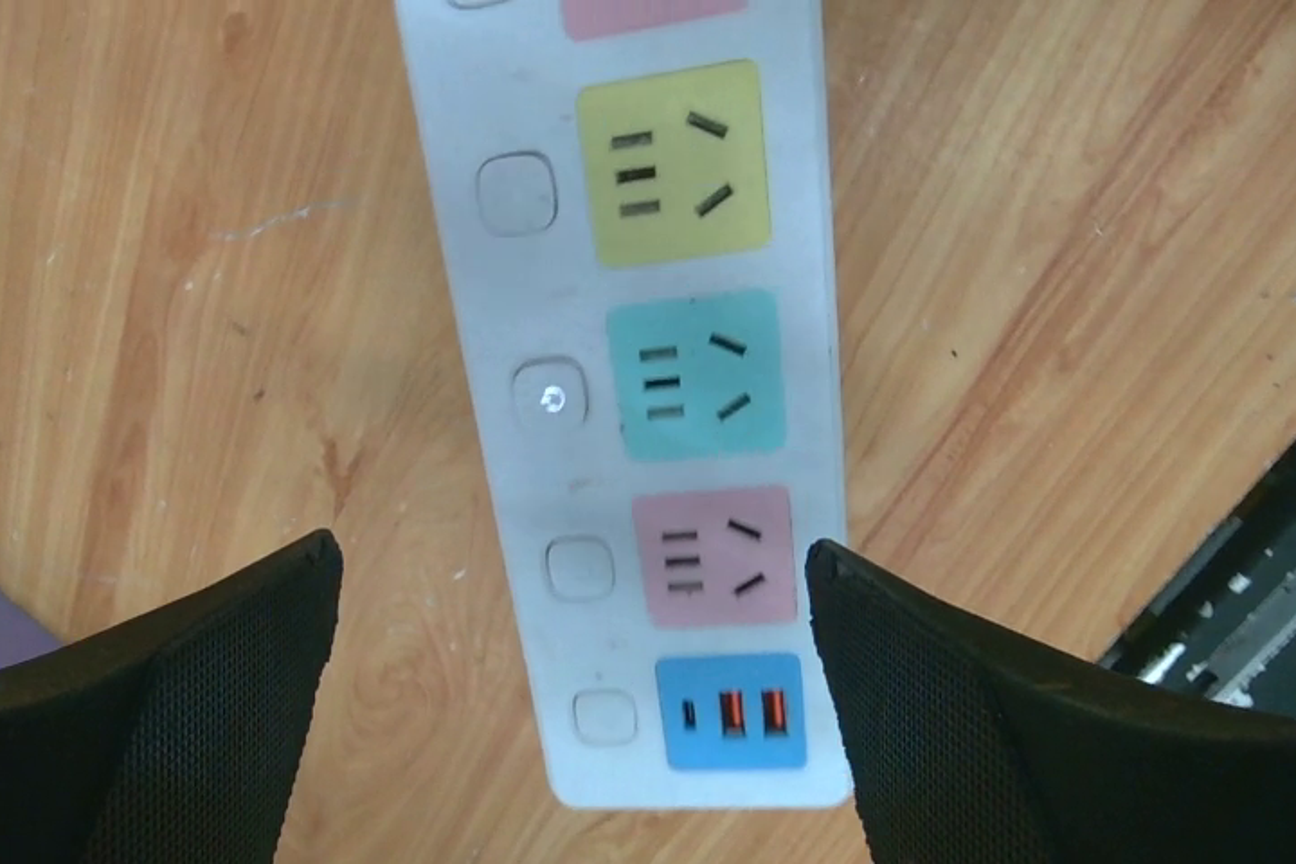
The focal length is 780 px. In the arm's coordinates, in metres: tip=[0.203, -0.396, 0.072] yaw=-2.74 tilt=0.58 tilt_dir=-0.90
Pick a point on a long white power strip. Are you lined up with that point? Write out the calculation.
Long white power strip: at (620, 116)
Spot straight below the gripper: (590, 489)
Offset right in the picture ≈ 0.005 m
Offset up in the picture ≈ 0.077 m
Picture right, in the arm's axes = (cos(yaw), sin(yaw)) = (cos(-2.74), sin(-2.74)) = (-0.920, -0.391)
Picture up, in the arm's axes = (-sin(yaw), cos(yaw)) = (0.391, -0.920)
Move = offset right × picture right + offset up × picture up = 0.005 × (-0.920, -0.391) + 0.077 × (0.391, -0.920) = (0.026, -0.073) m
Goal = tip + move = (0.203, -0.396) + (0.026, -0.073) = (0.229, -0.469) m
Distance to move = √(0.026² + (-0.073)²) = 0.077 m
Lined up (within 0.02 m)? 0.077 ≥ 0.02, so no
